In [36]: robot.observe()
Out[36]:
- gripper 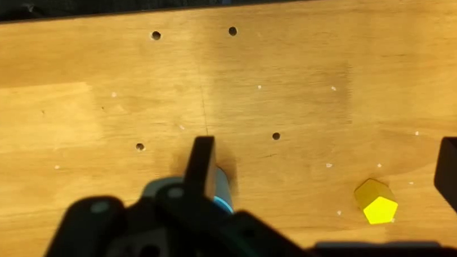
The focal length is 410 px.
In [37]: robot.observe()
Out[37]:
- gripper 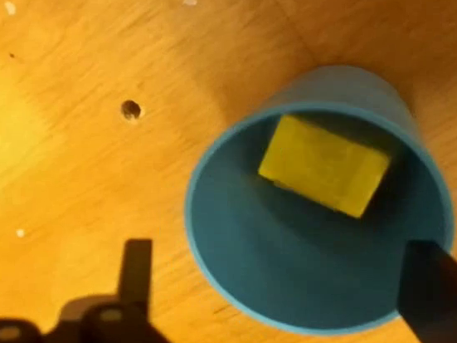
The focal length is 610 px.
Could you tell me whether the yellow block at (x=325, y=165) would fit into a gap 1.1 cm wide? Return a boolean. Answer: false
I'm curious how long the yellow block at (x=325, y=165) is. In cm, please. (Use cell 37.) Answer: 3.7 cm
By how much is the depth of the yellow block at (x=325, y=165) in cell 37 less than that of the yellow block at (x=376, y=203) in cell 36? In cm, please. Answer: 30.8 cm
